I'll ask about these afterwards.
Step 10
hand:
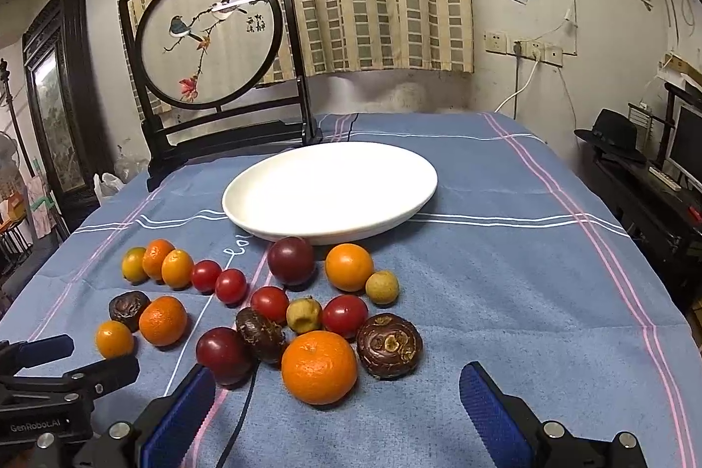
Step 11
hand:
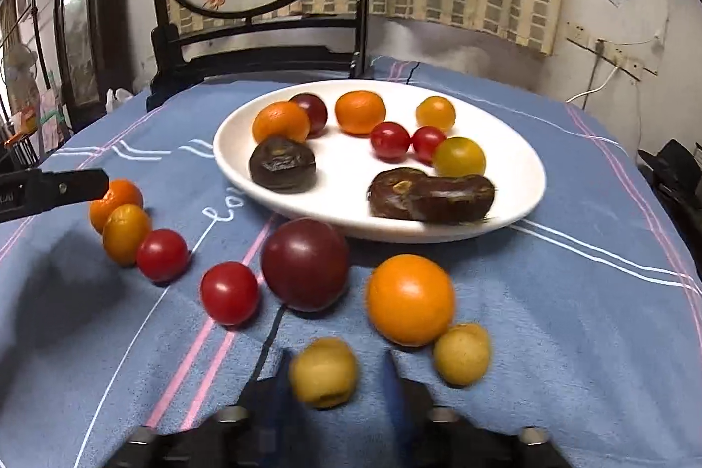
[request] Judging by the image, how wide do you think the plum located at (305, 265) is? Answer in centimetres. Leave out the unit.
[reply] 3.9
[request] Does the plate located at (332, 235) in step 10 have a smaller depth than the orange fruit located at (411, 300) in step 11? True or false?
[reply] false
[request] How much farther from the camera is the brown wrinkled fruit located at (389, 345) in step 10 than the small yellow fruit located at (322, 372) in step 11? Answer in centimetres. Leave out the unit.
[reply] 7.9
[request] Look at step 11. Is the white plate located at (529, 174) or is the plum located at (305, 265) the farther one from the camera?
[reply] white plate
